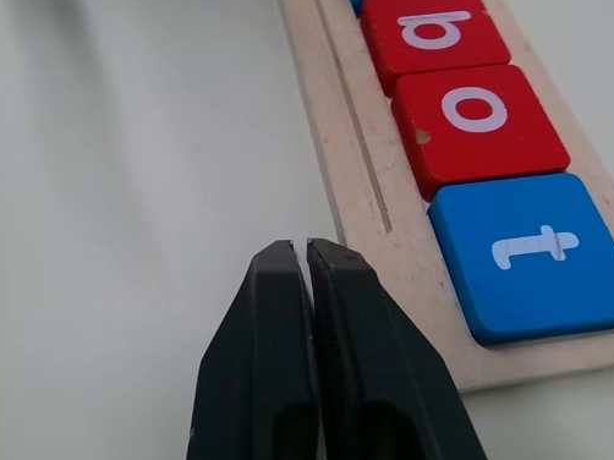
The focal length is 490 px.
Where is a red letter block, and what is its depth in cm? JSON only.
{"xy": [475, 125], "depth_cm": 10.7}
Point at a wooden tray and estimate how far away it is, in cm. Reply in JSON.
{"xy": [377, 204], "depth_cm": 10.5}
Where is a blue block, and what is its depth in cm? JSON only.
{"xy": [537, 267], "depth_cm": 9.3}
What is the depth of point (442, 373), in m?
0.065
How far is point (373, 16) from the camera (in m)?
0.125
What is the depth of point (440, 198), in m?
0.101
